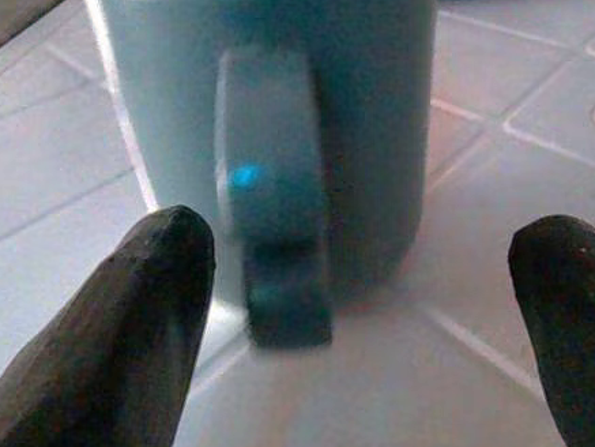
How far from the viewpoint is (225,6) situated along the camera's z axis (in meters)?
0.09

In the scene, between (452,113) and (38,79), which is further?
(38,79)

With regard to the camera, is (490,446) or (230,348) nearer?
(490,446)

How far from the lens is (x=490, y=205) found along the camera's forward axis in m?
0.18

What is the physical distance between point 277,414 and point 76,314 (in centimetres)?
6.4

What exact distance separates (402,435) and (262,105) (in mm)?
73

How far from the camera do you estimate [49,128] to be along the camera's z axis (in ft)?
0.84

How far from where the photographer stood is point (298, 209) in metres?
0.08

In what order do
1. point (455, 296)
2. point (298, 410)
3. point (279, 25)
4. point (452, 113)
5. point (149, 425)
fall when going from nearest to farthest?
point (149, 425), point (279, 25), point (298, 410), point (455, 296), point (452, 113)

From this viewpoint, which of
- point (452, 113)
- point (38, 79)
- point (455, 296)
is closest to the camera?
point (455, 296)

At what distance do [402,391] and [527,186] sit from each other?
95 mm

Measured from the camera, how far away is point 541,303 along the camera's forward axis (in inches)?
3.57

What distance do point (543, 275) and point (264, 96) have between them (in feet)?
0.18

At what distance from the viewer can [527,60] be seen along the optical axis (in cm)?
26.5

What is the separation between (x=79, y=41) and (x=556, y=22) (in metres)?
0.29

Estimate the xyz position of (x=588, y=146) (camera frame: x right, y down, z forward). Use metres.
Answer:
(0.107, -0.028, 0.197)

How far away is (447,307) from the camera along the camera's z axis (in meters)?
0.14

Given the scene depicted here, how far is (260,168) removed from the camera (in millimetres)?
78

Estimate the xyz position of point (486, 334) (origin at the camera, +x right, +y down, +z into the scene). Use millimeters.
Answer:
(46, 27, 133)

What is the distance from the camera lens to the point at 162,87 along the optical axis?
10.7 cm

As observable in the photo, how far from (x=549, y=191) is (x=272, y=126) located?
0.13 metres

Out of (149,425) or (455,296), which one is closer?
(149,425)

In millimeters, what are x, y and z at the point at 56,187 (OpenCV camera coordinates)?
(-91, -14, 213)
